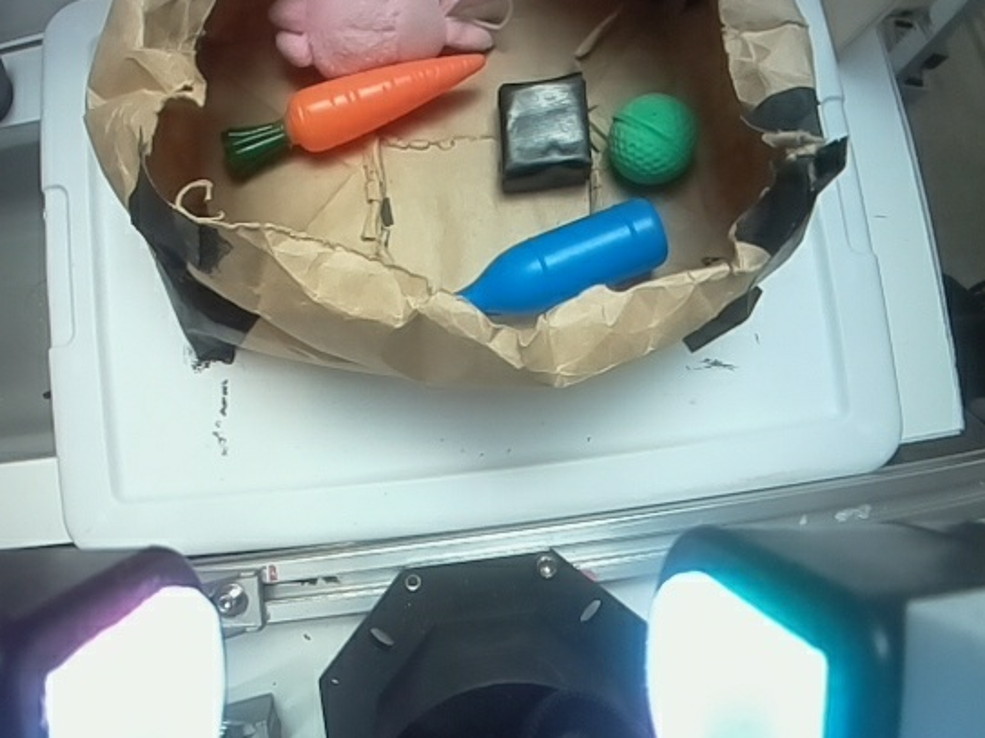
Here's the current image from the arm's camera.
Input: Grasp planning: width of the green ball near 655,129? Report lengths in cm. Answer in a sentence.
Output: Side to side, the width of the green ball near 655,129 is about 3.7 cm.
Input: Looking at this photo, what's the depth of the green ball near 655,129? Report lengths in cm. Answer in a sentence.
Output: The distance between the lens and the green ball near 655,129 is 26.1 cm.
